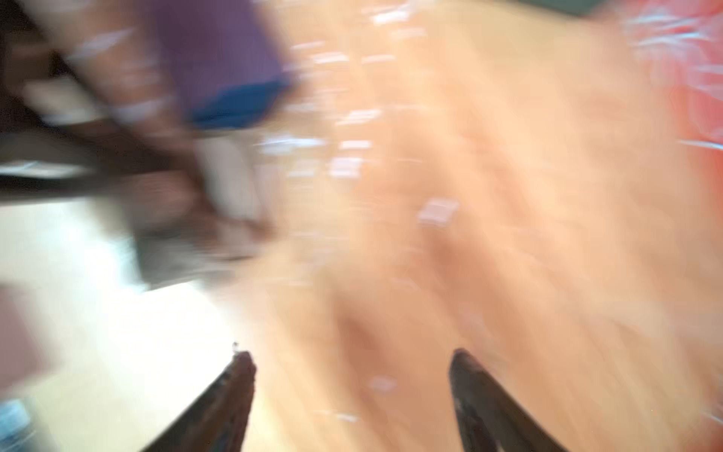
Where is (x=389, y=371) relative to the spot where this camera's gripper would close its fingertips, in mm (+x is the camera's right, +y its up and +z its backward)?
(29, -62, -105)

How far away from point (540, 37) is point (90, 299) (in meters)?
0.46

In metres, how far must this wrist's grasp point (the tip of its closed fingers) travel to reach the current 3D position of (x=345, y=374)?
0.11

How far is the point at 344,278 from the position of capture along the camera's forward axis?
19.8 centimetres

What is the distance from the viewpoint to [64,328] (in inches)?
5.91

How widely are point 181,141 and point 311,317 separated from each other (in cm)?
15.0

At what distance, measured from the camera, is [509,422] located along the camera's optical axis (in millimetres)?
62

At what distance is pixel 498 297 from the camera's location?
234mm

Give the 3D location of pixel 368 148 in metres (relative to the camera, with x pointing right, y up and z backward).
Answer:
(0.012, 0.056, -0.215)

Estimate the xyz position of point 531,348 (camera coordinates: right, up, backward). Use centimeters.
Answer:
(16.8, -11.4, -23.9)

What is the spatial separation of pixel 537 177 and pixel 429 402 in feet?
0.75

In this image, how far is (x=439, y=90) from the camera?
0.793ft

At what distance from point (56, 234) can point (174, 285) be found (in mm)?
71

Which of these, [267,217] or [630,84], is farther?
[630,84]

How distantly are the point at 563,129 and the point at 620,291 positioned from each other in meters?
0.18

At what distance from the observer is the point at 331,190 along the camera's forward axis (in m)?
0.20

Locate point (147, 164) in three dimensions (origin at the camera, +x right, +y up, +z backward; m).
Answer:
(-0.120, 0.030, -0.147)

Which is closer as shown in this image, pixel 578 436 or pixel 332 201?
pixel 332 201

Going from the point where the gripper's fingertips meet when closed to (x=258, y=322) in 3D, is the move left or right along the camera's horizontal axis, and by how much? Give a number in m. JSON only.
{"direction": "left", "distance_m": 0.066}

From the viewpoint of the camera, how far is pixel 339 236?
20.0 centimetres

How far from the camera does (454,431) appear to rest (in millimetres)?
209

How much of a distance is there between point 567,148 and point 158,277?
0.40 meters

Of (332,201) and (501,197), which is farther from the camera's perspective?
(501,197)

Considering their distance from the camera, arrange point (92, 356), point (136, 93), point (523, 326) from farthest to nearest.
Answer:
point (523, 326)
point (136, 93)
point (92, 356)

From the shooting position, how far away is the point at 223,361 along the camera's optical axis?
170 mm

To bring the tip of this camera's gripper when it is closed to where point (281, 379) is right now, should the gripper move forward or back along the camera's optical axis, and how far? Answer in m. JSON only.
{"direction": "forward", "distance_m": 0.084}

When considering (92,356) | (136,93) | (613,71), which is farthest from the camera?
(613,71)
